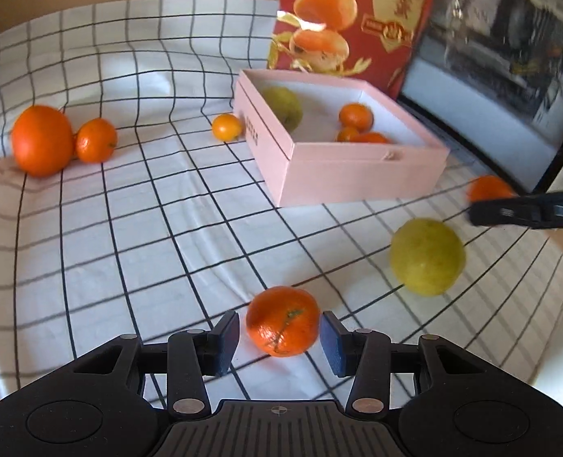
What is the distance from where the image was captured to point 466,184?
402mm

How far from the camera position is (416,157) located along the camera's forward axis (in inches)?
11.37

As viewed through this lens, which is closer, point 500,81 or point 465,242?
point 465,242

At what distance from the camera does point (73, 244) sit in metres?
0.21

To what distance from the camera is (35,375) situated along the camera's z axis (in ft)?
0.43

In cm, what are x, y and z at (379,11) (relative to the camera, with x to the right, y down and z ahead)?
(14.6, -32.7, 35.5)

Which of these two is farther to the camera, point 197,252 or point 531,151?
point 531,151

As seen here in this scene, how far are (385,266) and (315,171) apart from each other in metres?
0.10

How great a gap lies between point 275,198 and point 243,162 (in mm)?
69

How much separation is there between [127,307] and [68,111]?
0.26m

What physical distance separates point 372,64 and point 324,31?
9.7 cm

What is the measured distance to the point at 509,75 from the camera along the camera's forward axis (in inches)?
14.24

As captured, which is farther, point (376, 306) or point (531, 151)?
point (531, 151)

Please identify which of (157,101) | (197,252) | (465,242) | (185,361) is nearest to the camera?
(185,361)

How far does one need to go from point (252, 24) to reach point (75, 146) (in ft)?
1.05

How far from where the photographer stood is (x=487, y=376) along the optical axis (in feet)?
0.20

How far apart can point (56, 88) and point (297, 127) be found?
324 millimetres

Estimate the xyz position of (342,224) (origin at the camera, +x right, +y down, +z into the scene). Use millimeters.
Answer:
(56, -4, 280)

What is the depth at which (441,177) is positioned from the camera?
395 millimetres

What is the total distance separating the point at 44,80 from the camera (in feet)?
0.84

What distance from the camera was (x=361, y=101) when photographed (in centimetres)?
43.1

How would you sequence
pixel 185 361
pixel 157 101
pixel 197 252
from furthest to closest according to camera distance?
pixel 157 101, pixel 197 252, pixel 185 361

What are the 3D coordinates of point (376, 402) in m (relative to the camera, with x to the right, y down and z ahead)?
(0.022, 0.040, 0.060)
